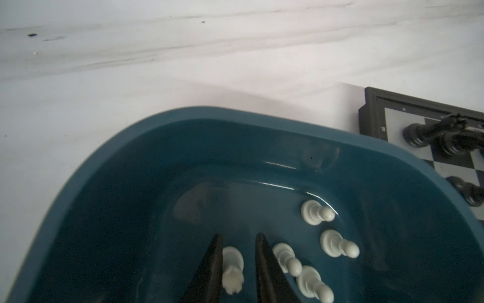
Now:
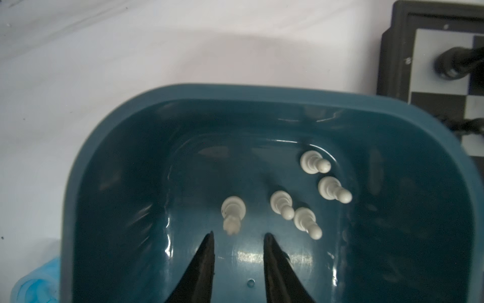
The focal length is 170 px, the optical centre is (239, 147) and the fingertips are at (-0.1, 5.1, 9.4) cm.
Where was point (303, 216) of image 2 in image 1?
[308, 276]
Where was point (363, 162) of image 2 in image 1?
[364, 213]
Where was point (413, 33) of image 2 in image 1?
[382, 110]
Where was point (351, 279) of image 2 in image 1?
out of view
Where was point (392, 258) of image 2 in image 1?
out of view
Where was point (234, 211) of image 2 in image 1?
[234, 262]
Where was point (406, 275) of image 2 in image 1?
out of view
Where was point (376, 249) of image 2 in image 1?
out of view
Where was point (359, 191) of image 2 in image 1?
[363, 247]
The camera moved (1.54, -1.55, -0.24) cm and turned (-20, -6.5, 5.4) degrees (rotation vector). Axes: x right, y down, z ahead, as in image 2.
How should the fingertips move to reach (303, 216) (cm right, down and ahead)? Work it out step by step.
In image 1: (308, 276)
Lens distortion: small
Corrected for the turn = (308, 276) rotated by (20, 6.5, -5.4) degrees = (326, 197)
Shift in x = 326 - 303 = 23 px
Pixels from centre = 326 - 239 = 87 px
Depth = (focal length × move right - pixels from centre × move ahead) / shift = (170 × 1.54 - 87 × (-0.24)) / 23 = (261.8 - (-20.88)) / 23 = 282.68 / 23 = 12.3 cm
Right of the camera ≈ 4.6 cm
Down from the camera ≈ 4.7 cm
From the fingertips = (right, down, depth) - fingertips = (4.6, 4.7, 12.3) - (-0.1, 5.1, 9.4) = (4.7, -0.4, 2.9) cm
Between the fingers? no
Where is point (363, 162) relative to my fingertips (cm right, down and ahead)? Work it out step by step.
In image 1: (364, 213)
Lens distortion: small
Corrected for the turn = (364, 213) rotated by (20, 6.5, -5.4) degrees = (391, 141)
Shift in x = 391 - 363 = 28 px
Pixels from centre = 391 - 239 = 152 px
Depth = (focal length × move right - pixels from centre × move ahead) / shift = (170 × 1.54 - 152 × (-0.24)) / 28 = (261.8 - (-36.48)) / 28 = 298.28 / 28 = 10.7 cm
Right of the camera = (x - centre x) × depth / focal length = (363 - 239) × 10.7 / 170 = 7.8 cm
Down from the camera = (y - centre y) × depth / focal length = (162 - 147) × 10.7 / 170 = 0.9 cm
From the fingertips = (right, down, depth) - fingertips = (7.8, 0.9, 10.7) - (-0.1, 5.1, 9.4) = (7.9, -4.2, 1.3) cm
Between the fingers? no
